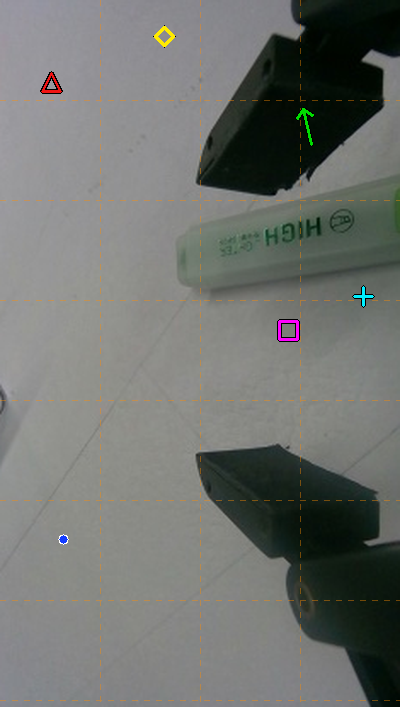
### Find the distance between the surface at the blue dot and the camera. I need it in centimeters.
21.7cm

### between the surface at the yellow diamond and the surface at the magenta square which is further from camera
the surface at the yellow diamond

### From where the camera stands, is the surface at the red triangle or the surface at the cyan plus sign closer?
the surface at the cyan plus sign

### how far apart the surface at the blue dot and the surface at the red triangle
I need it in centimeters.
26.7cm

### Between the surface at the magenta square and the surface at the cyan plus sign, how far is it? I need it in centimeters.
2.8cm

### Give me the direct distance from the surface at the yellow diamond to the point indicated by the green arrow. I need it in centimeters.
14.3cm

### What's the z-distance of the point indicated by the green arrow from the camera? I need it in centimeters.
7.2cm

